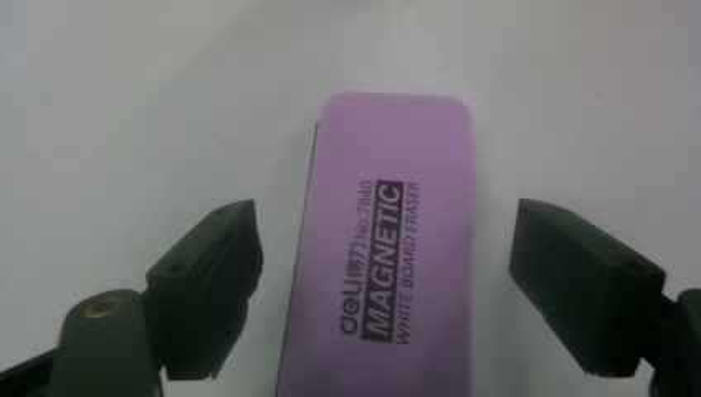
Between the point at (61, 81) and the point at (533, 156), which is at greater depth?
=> the point at (61, 81)
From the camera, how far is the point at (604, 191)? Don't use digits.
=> one hundred thirty-six millimetres
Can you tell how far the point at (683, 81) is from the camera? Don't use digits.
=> one hundred forty-six millimetres
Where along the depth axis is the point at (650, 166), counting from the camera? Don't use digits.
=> one hundred thirty-seven millimetres
